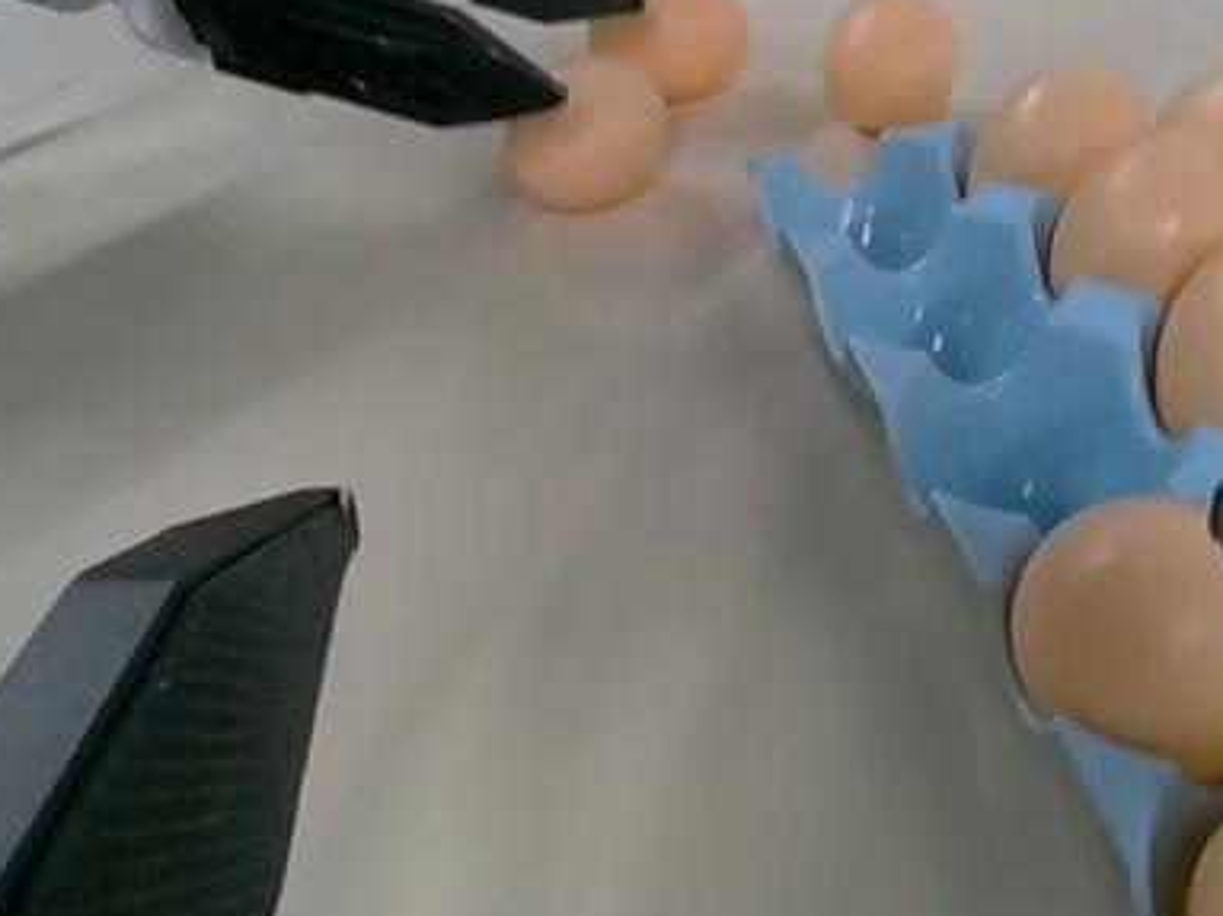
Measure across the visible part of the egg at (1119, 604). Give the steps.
Real span ≈ 3.8 cm
Endpoints: (1090, 512), (1167, 756)
Apparent span = √((1167 − 1090)² + (756 − 512)²) = 256 px
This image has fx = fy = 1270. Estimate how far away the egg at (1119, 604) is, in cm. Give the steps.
Distance from the camera = focal length × real span / apparent span = 1270 × 3.8 / 256 = 18.9 cm
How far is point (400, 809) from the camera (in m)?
0.206
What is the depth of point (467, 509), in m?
0.262
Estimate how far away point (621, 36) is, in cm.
39.2
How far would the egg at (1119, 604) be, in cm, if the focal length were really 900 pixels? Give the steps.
Distance from the camera = focal length × real span / apparent span = 900 × 3.8 / 256 = 13.4 cm
